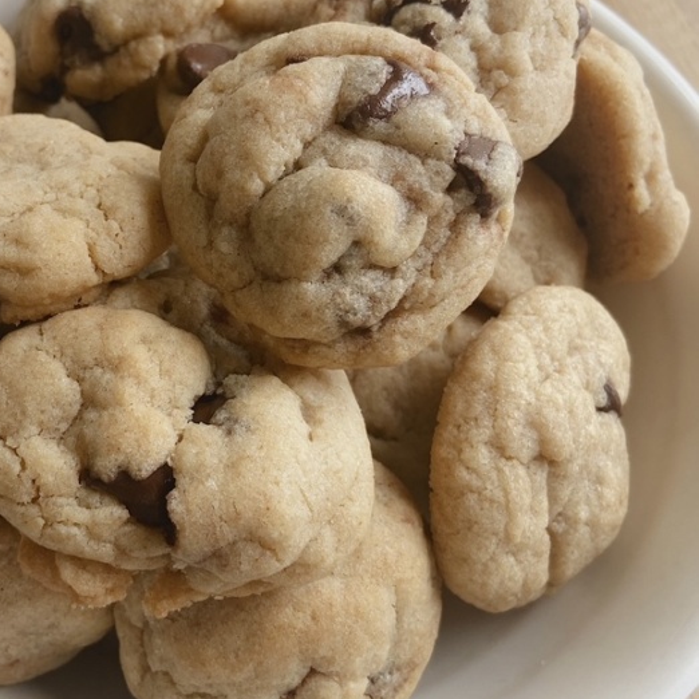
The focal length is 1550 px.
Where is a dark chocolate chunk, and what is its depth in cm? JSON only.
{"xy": [142, 497], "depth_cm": 18.3}
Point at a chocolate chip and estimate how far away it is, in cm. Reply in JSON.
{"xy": [387, 97], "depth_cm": 19.0}
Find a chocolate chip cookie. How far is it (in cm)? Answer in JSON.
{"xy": [340, 190], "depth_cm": 18.4}
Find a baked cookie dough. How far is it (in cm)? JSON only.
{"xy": [160, 455], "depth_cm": 18.4}
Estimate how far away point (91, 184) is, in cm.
20.0
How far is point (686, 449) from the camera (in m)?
0.23
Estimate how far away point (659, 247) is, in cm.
23.1
